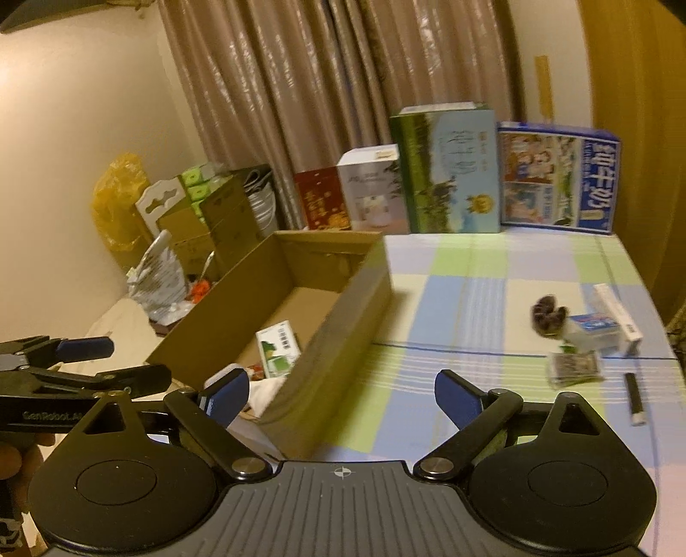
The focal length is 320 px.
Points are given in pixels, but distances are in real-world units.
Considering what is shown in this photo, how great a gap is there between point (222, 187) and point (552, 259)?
4.213ft

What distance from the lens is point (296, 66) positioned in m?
1.325

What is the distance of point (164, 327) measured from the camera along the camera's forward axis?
1.080 m

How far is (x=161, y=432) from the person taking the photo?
76 millimetres

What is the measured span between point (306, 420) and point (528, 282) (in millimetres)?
438

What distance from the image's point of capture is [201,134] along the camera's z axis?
67.13 inches

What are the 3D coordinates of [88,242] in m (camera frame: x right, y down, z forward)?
(-1.316, -0.283, 1.272)

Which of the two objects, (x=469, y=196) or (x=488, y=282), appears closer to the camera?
(x=488, y=282)

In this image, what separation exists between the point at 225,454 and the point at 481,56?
163.1 centimetres

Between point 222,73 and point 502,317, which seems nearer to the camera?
point 502,317

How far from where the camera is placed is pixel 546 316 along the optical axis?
39.9 centimetres

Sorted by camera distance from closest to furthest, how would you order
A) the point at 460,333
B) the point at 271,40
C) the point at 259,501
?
the point at 259,501
the point at 460,333
the point at 271,40

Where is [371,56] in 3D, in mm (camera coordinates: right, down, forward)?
(140, -1123, 1189)

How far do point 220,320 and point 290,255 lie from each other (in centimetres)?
19.0

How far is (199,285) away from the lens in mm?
1207

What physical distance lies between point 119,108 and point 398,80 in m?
1.538

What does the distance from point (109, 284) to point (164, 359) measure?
4.797 feet

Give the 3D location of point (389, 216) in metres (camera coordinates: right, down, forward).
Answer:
(0.106, -0.181, 0.703)

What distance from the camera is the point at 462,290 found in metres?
0.535

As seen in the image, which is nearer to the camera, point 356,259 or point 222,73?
point 356,259

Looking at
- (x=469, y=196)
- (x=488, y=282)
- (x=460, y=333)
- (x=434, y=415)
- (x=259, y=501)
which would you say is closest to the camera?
(x=259, y=501)

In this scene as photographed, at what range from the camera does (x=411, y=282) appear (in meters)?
0.587

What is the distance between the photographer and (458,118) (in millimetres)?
510
